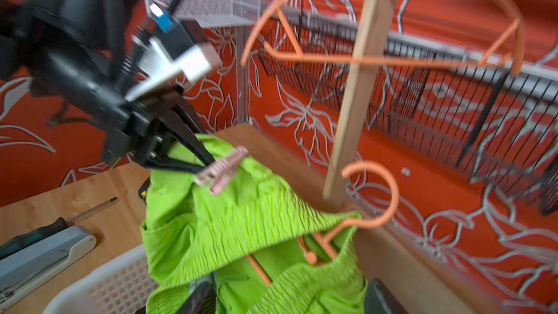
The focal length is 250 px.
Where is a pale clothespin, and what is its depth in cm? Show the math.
Location: (217, 174)
Endpoints: (205, 186), (247, 155)
Apparent span = √((247 - 205)² + (186 - 155)²) = 52 px
Physical span ≈ 5.3 cm
Distance = focal length × physical span / apparent span = 250 × 5.3 / 52 = 25.5 cm
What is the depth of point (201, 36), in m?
0.237
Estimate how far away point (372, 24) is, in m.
0.313
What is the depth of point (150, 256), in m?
0.325
